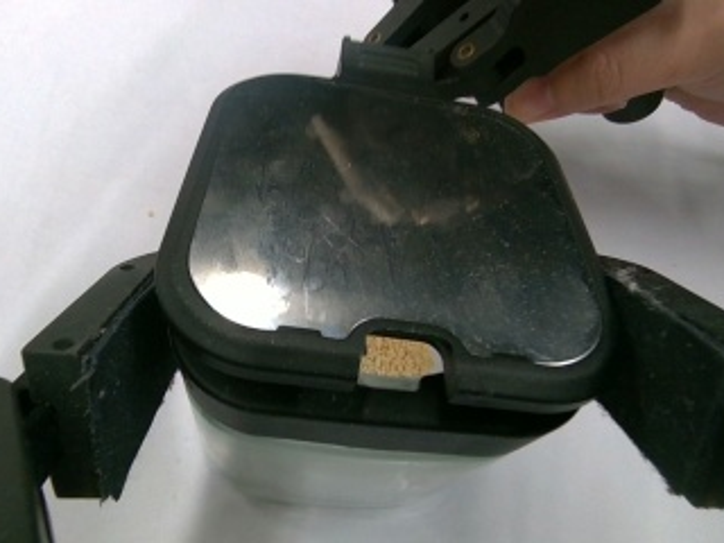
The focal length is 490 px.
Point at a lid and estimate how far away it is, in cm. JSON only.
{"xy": [374, 220], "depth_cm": 8.1}
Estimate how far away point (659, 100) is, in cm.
19.5
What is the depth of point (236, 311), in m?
0.069
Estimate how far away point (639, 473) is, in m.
0.167
